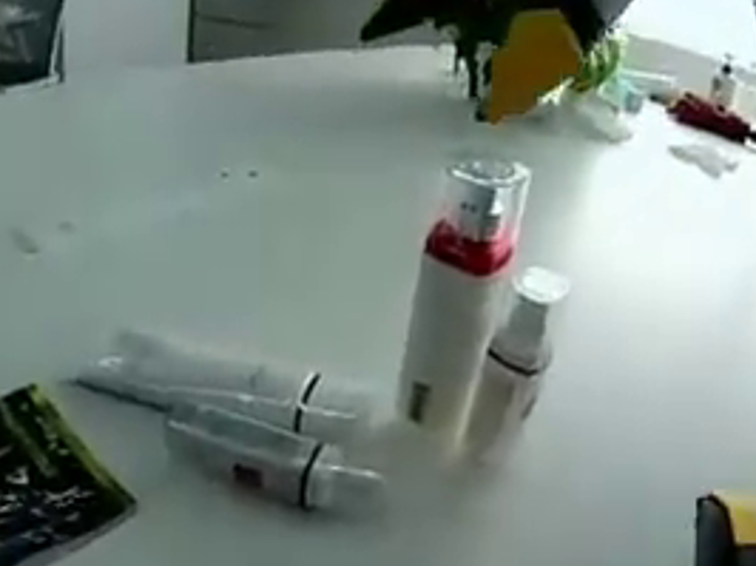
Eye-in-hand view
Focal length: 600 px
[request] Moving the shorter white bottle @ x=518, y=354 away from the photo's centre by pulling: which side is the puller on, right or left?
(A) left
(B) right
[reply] (B)
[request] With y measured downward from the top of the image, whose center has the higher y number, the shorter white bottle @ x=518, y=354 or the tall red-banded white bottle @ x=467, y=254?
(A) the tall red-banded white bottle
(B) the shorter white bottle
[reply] (B)
